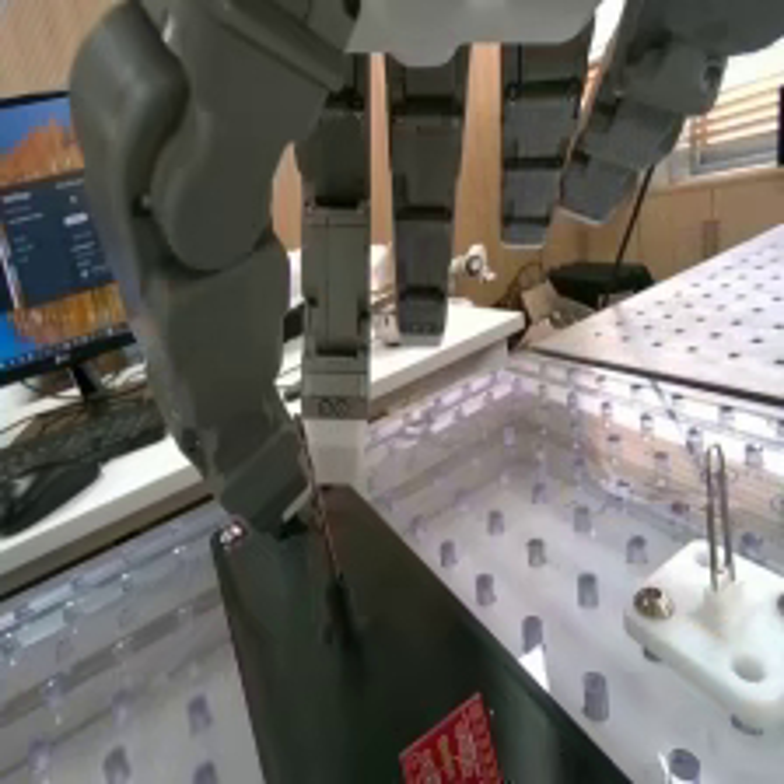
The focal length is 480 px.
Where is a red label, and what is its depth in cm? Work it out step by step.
Location: (460, 750)
Edges: (403, 758), (489, 738)
Size in the image = √((489 − 403)² + (758 − 738)²) = 88 px
Real size ≈ 1.9 cm
Distance = focal length × real size / size in the image = 480 × 1.9 / 88 = 10.4 cm
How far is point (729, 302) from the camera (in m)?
0.359
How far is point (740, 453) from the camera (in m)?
0.205
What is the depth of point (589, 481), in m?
0.213
